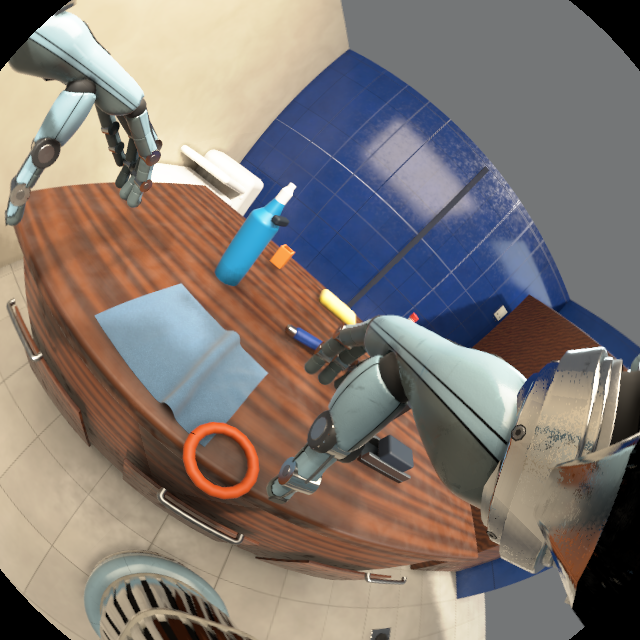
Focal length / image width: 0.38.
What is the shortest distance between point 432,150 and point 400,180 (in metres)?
0.49

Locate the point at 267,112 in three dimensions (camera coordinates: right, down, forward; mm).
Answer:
(-508, -2009, 1728)

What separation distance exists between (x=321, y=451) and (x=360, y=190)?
8.004ft

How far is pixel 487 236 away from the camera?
202.9 centimetres

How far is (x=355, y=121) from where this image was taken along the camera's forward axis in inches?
71.76

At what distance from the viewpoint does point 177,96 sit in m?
0.87

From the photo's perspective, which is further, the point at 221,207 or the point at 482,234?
the point at 482,234

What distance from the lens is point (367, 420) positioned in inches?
3.98

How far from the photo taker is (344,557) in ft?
1.54

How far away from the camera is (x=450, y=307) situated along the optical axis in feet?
7.94

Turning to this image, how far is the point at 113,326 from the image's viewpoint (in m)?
0.26

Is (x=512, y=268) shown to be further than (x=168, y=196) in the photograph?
Yes

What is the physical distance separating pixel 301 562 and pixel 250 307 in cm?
75.9

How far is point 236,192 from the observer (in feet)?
5.67

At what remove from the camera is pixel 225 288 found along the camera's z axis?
0.52m

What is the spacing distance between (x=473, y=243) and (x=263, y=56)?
8.394ft

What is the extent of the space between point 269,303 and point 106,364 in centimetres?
42.0

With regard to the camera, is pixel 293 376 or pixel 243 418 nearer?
pixel 243 418

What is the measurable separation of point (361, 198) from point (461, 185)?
41.24 inches

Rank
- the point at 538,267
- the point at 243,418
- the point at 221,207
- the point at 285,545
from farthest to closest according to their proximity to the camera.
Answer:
1. the point at 538,267
2. the point at 221,207
3. the point at 285,545
4. the point at 243,418

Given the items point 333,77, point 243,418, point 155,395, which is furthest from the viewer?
point 333,77

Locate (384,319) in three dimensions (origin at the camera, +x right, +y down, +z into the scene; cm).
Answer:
(3.7, 0.0, 13.8)

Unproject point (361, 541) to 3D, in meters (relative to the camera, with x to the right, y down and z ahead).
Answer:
(0.070, 0.375, 0.289)
